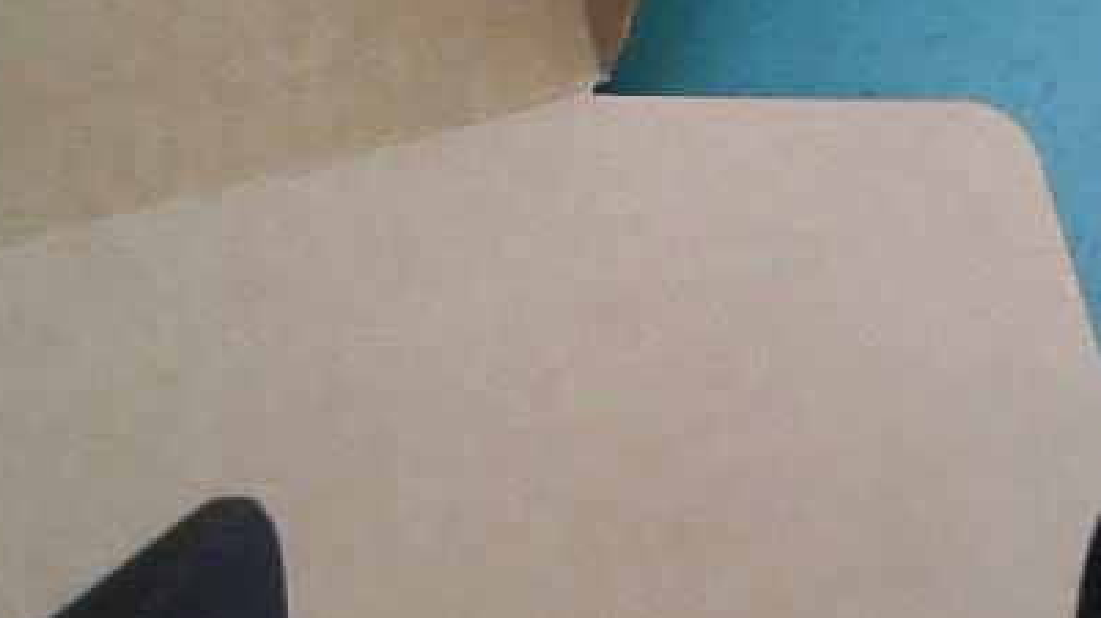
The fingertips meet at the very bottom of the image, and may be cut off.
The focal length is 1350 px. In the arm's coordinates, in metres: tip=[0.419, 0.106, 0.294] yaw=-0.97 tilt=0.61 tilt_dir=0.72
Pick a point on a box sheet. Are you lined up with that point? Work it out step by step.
Box sheet: at (470, 410)
Where the gripper would land if lowered vertically: (726, 583)
Gap right in the image ≈ -0.065 m
Gap up in the image ≈ 0.041 m
Image right, in the arm's axes = (cos(yaw), sin(yaw)) = (cos(-0.97), sin(-0.97)) = (0.565, -0.825)
Image up, in the arm's axes = (-sin(yaw), cos(yaw)) = (0.825, 0.565)
Move = gap right × image right + gap up × image up = -0.065 × (0.565, -0.825) + 0.041 × (0.825, 0.565) = (-0.003, 0.077) m
Goal = tip + move = (0.419, 0.106) + (-0.003, 0.077) = (0.416, 0.183) m
Distance to move = √((-0.003)² + 0.077²) = 0.077 m
Lined up (within 0.02 m)? 0.077 ≥ 0.02, so no
